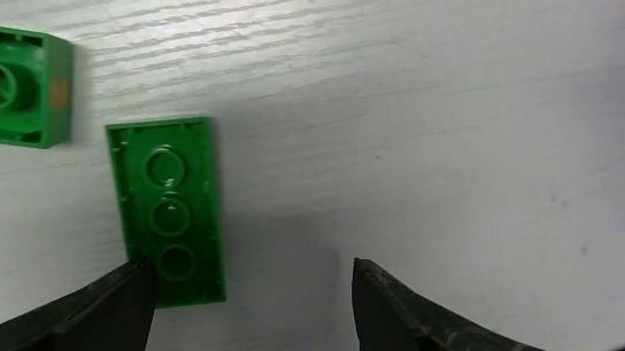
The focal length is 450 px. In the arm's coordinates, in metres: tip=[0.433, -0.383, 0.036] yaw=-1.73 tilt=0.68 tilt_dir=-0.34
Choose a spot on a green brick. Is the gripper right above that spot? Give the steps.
Green brick: at (160, 158)
Spot straight below the gripper: (247, 252)
Offset right in the image: about -0.029 m
Offset up in the image: about 0.036 m
Image right, in the arm's axes = (cos(yaw), sin(yaw)) = (cos(-1.73), sin(-1.73)) = (-0.159, -0.987)
Image up, in the arm's axes = (-sin(yaw), cos(yaw)) = (0.987, -0.159)
Move = offset right * image right + offset up * image up = -0.029 * (-0.159, -0.987) + 0.036 * (0.987, -0.159) = (0.040, 0.023) m
Target = tip + move = (0.433, -0.383) + (0.040, 0.023) = (0.473, -0.360) m
Distance to move = sqrt(0.040^2 + 0.023^2) = 0.046 m
Lined up (within 0.02 m)? 0.046 >= 0.02, so no
